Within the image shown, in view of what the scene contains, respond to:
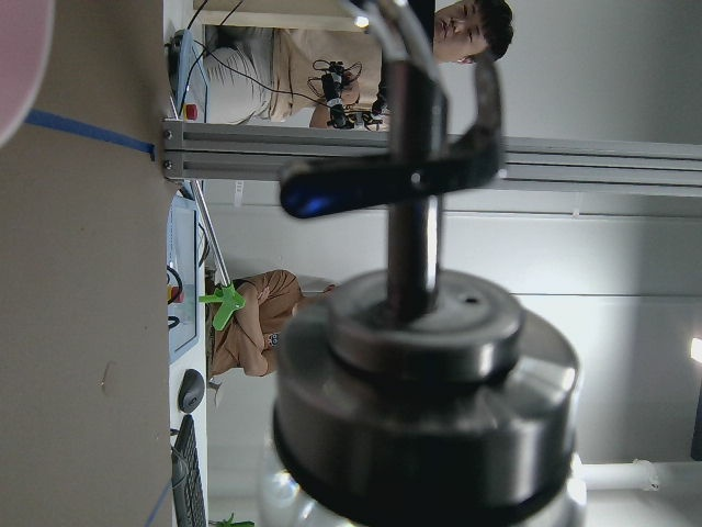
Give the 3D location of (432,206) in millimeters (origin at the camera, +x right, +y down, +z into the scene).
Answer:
(25, -17, 156)

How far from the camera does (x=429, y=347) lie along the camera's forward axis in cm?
14.3

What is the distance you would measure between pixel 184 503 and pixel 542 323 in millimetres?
1060

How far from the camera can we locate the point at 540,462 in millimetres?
145

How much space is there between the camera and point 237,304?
3.759 ft

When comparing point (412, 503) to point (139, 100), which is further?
point (139, 100)

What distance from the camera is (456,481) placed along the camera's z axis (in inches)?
5.30

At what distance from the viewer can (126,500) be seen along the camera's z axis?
482 millimetres

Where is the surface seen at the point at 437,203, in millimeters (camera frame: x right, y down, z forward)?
(26, -18, 157)

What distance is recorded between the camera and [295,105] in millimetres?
1655

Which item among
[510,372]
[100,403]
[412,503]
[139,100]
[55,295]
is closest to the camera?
[412,503]

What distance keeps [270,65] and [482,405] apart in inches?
61.80

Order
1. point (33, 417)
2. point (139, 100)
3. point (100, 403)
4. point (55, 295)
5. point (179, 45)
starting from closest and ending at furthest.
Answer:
point (33, 417), point (55, 295), point (100, 403), point (139, 100), point (179, 45)

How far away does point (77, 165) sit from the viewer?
1.209 ft

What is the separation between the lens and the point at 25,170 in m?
0.303

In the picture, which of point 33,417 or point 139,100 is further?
point 139,100

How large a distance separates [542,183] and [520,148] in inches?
1.96

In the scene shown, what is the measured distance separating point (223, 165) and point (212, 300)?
638 mm

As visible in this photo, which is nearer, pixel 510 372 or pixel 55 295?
pixel 510 372

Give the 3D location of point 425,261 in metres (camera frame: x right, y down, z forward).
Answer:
(0.023, 0.000, 0.159)

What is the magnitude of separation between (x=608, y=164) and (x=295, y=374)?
0.560 m

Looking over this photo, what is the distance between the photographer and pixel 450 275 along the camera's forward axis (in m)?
0.195

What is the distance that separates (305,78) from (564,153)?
1.169m
